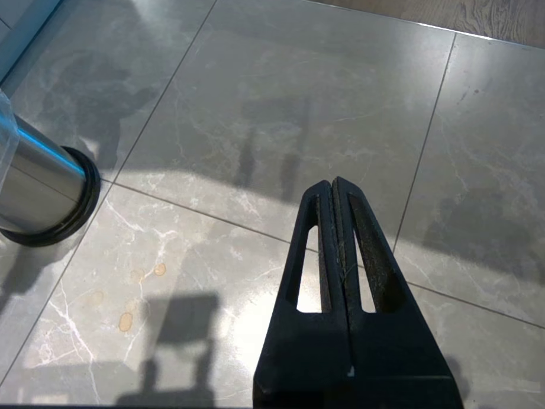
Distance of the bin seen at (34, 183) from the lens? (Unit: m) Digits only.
0.705

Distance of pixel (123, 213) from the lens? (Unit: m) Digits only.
0.816

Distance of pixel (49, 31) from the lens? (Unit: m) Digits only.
1.024

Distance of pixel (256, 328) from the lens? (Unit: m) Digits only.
0.691

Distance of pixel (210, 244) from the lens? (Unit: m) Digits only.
0.762

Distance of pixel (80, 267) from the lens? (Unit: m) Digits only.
0.789

